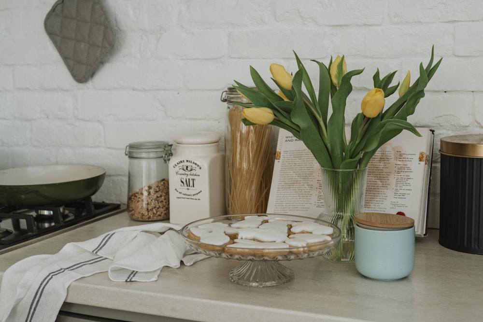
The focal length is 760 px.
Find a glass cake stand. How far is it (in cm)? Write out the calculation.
Pixel: (261, 259)
Endpoints: (187, 244), (332, 248)
Apparent size = √((332 − 187)² + (248 − 244)²) = 145 px
True size ≈ 26.5 cm
Depth = focal length × true size ÷ apparent size = 760 × 26.5 ÷ 145 = 138.9 cm
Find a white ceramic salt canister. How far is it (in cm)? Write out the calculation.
Pixel: (196, 178)
Endpoints: (192, 220), (200, 132)
Apparent size = √((200 − 192)² + (220 − 132)²) = 88 px
True size ≈ 20.8 cm
Depth = focal length × true size ÷ apparent size = 760 × 20.8 ÷ 88 = 179.6 cm
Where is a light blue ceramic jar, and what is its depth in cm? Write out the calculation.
Pixel: (384, 250)
Endpoints: (355, 244), (414, 256)
Apparent size = √((414 − 355)² + (256 − 244)²) = 60 px
True size ≈ 11.1 cm
Depth = focal length × true size ÷ apparent size = 760 × 11.1 ÷ 60 = 140.6 cm
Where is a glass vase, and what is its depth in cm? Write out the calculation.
Pixel: (343, 207)
Endpoints: (342, 261), (344, 170)
Apparent size = √((344 − 342)² + (261 − 170)²) = 91 px
True size ≈ 18.0 cm
Depth = focal length × true size ÷ apparent size = 760 × 18.0 ÷ 91 = 150.3 cm
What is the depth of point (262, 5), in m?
1.845
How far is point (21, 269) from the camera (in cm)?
147.7
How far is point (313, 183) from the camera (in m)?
1.730
